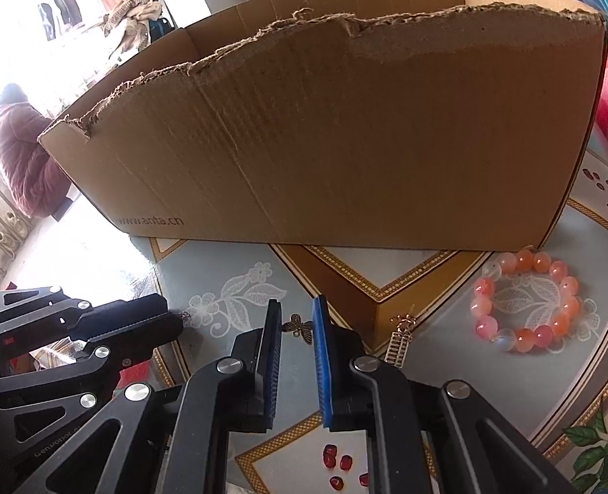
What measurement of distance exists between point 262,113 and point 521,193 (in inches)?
3.96

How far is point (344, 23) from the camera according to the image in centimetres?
6.3

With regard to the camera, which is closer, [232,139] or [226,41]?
[232,139]

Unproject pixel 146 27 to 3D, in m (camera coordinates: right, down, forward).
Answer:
(-1.030, -1.443, 1.397)

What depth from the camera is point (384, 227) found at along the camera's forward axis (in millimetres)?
133

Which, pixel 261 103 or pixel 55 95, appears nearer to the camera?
pixel 261 103

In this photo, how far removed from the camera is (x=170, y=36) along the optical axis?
238mm

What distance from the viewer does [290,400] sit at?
0.12 metres

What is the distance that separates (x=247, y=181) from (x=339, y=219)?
0.04 meters

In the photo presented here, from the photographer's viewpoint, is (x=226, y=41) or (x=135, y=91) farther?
(x=226, y=41)

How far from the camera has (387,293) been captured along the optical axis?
5.29 inches

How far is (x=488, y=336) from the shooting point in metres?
0.10

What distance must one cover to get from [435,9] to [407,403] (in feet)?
0.96

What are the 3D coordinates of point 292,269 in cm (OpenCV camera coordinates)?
(-0.6, 1.2, 15.7)

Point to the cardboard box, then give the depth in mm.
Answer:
[347, 132], 94 mm

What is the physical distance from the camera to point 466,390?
6.7 cm

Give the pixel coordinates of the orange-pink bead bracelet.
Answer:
(528,308)

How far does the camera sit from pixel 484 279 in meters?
0.11

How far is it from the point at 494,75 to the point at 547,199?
0.06m
